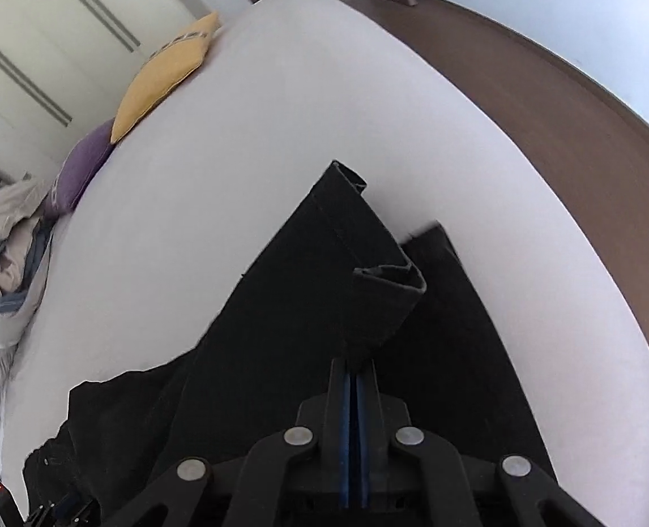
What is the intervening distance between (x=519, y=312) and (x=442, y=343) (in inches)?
2.63

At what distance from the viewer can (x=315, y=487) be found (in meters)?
0.07

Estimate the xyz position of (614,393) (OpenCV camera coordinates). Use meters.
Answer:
(0.183, 0.082, 0.150)

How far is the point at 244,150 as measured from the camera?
45.5 centimetres

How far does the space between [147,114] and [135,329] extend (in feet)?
2.61

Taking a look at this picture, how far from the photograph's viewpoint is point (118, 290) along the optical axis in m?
0.48

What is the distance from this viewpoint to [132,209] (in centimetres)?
58.0

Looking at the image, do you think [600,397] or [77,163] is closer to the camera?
[600,397]

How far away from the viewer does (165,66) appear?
83.1 centimetres

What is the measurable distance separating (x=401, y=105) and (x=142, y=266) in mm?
409

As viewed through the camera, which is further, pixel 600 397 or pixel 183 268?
pixel 183 268

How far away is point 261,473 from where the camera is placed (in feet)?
0.21

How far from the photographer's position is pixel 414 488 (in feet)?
0.20

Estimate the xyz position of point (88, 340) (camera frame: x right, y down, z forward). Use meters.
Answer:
(-0.401, 0.126, 0.475)

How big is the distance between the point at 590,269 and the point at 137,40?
248.6 cm

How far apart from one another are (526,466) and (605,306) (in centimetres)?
18.6

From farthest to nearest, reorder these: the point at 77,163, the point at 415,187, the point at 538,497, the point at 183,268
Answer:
the point at 77,163, the point at 183,268, the point at 415,187, the point at 538,497

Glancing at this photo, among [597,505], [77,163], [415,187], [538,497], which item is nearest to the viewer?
[538,497]

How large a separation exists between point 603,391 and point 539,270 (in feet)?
0.32

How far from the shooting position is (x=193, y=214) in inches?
17.58

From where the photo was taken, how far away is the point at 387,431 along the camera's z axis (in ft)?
0.27

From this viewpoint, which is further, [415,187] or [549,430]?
[415,187]

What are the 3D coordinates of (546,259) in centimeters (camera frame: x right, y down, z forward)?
(15.8, -0.4, 21.0)
